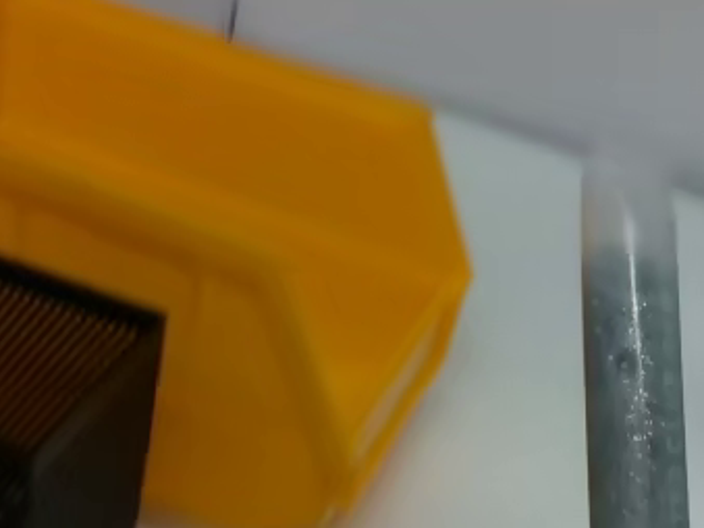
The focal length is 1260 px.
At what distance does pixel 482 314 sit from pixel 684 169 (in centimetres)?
25.1

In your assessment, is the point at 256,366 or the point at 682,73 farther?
the point at 682,73

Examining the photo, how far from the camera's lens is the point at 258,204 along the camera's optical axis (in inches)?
20.03

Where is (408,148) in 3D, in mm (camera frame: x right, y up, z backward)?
(21, 43, -479)

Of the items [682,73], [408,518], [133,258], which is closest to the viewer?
[133,258]

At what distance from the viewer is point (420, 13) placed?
80.9cm

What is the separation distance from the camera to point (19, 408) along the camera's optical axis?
1.206 feet

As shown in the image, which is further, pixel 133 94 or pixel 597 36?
pixel 597 36

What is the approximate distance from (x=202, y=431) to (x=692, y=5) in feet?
1.544

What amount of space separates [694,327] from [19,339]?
1.245ft

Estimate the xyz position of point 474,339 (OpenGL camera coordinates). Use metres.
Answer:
(0.056, -0.035, -0.580)

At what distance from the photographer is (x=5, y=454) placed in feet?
0.935

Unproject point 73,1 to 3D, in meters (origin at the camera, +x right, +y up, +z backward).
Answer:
(-0.109, 0.102, -0.506)

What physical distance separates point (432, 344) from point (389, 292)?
0.091 ft

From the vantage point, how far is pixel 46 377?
0.361 meters

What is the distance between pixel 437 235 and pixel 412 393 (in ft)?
0.208

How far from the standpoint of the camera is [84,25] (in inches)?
19.89

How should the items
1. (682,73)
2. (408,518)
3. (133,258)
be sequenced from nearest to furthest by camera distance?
(133,258), (408,518), (682,73)

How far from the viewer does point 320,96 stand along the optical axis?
0.483 meters

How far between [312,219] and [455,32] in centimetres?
33.8

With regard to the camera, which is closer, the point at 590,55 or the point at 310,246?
the point at 310,246

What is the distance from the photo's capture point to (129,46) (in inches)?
19.72

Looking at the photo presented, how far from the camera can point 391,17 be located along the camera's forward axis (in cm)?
81.6
